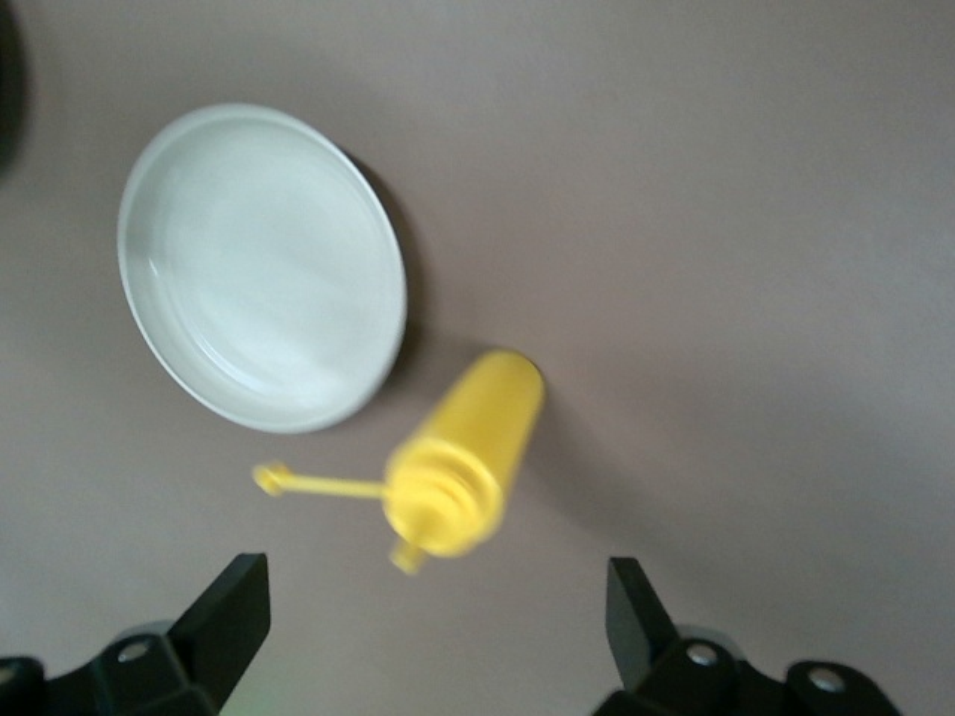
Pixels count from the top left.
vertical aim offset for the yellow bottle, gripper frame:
8 millimeters up.
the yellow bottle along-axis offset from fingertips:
62 millimeters.
